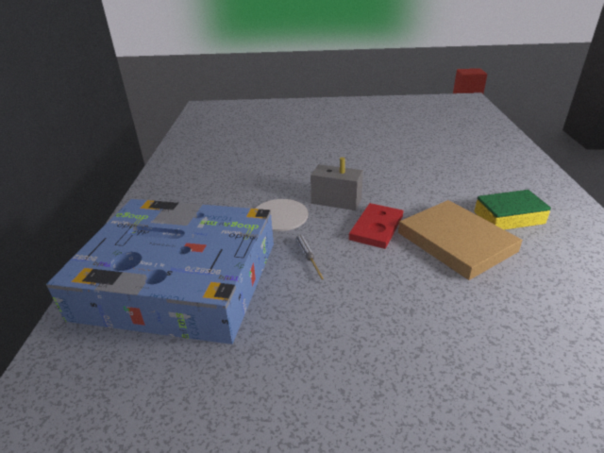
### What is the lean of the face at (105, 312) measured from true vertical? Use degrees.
0 degrees

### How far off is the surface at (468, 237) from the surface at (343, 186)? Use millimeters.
206 millimetres

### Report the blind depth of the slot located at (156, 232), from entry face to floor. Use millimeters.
7 millimetres

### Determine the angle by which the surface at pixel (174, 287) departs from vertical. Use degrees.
90 degrees

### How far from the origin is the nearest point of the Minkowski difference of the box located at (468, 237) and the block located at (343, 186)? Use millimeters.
88 millimetres

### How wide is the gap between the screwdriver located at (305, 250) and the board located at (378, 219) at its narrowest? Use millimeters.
64 millimetres

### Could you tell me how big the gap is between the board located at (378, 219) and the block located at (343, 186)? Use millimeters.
18 millimetres

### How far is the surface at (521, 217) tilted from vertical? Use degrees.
1 degree

